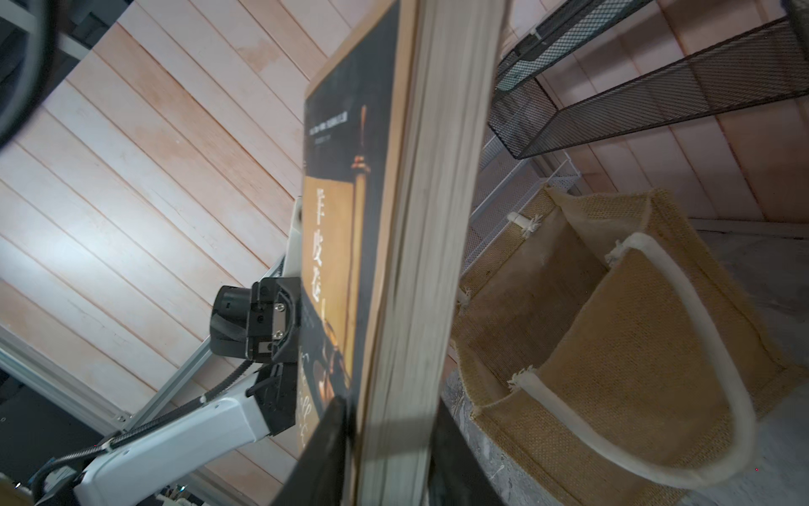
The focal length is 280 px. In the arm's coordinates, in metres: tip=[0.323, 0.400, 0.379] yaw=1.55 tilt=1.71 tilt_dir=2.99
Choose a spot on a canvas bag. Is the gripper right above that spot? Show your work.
Canvas bag: at (634, 351)
Where the gripper would land: (390, 411)
Error right in the image: about 0.107 m
Error up in the image: about 0.147 m
Image right, in the arm's axes = (cos(yaw), sin(yaw)) = (cos(1.55), sin(1.55)) = (0.021, 1.000)
Image up, in the arm's axes = (-sin(yaw), cos(yaw)) = (-1.000, 0.021)
Move = error right * image right + error up * image up = 0.107 * (0.021, 1.000) + 0.147 * (-1.000, 0.021) = (-0.145, 0.110) m
Goal = tip + move = (0.323, 0.400) + (-0.145, 0.110) = (0.178, 0.510) m
Length of the move = sqrt((-0.145)^2 + 0.110^2) = 0.182 m
Lined up (within 0.02 m)? 0.182 >= 0.02, so no
